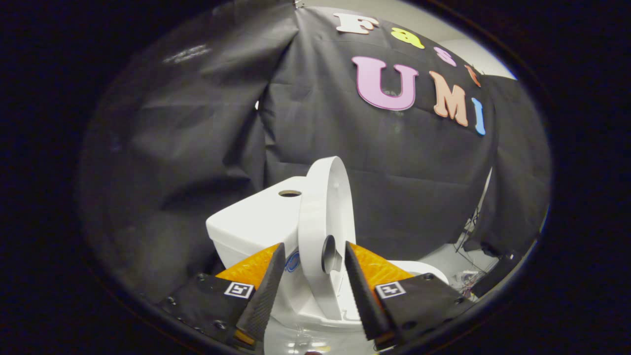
The range from the camera to the white tank @ 251,224 is 174 mm.
Relative to the camera, point 284,232 sits at a depth of 166 mm.
The depth of point 429,172 is 646 mm.
The camera sees point 384,199 at a depth of 686 mm.
